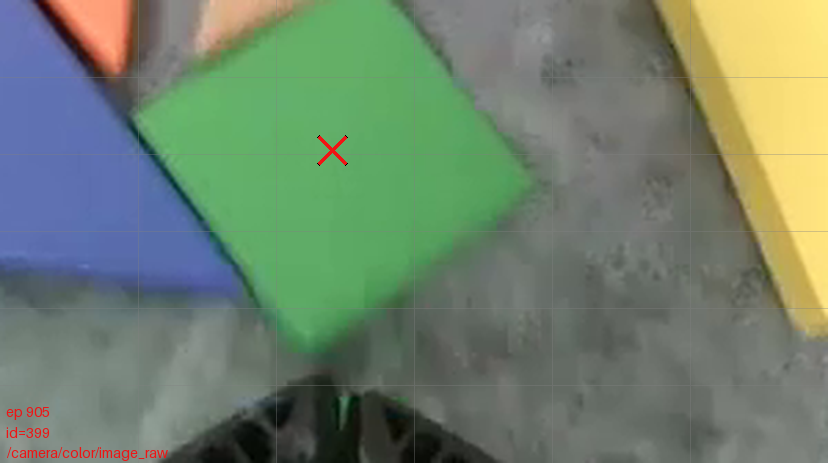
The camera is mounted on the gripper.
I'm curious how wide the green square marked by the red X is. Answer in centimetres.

About 3.5 cm across.

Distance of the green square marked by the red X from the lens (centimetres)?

Around 14.8 cm.

